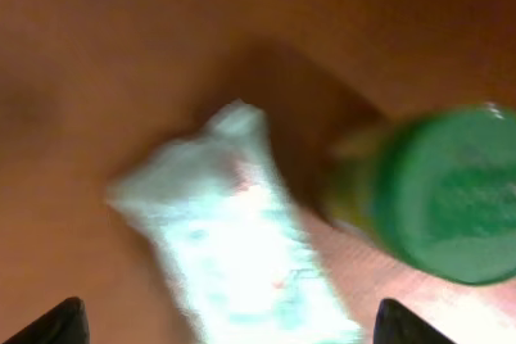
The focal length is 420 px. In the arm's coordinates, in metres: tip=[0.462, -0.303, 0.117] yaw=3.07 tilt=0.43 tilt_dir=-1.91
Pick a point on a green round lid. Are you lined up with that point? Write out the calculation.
Green round lid: at (470, 176)
Spot straight below the gripper: (201, 244)
Offset right in the image ≈ 0.090 m
Offset up in the image ≈ 0.033 m
Image right, in the arm's axes = (cos(yaw), sin(yaw)) = (cos(3.07), sin(3.07)) = (-0.997, 0.072)
Image up, in the arm's axes = (-sin(yaw), cos(yaw)) = (-0.072, -0.997)
Move = offset right × image right + offset up × image up = 0.090 × (-0.997, 0.072) + 0.033 × (-0.072, -0.997) = (-0.092, -0.026) m
Goal = tip + move = (0.462, -0.303) + (-0.092, -0.026) = (0.370, -0.329) m
Distance to move = √((-0.092)² + (-0.026)²) = 0.096 m
Lined up (within 0.02 m)? 0.096 ≥ 0.02, so no
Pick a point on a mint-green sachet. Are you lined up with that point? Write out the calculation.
Mint-green sachet: at (202, 200)
Spot straight below the gripper: (201, 244)
Offset right in the image ≈ 0.001 m
Offset up in the image ≈ 0.019 m
Image right, in the arm's axes = (cos(yaw), sin(yaw)) = (cos(3.07), sin(3.07)) = (-0.997, 0.072)
Image up, in the arm's axes = (-sin(yaw), cos(yaw)) = (-0.072, -0.997)
Move = offset right × image right + offset up × image up = 0.001 × (-0.997, 0.072) + 0.019 × (-0.072, -0.997) = (-0.002, -0.019) m
Goal = tip + move = (0.462, -0.303) + (-0.002, -0.019) = (0.460, -0.322) m
Distance to move = √((-0.002)² + (-0.019)²) = 0.019 m
Lined up (within 0.02 m)? 0.019 < 0.02, so yes
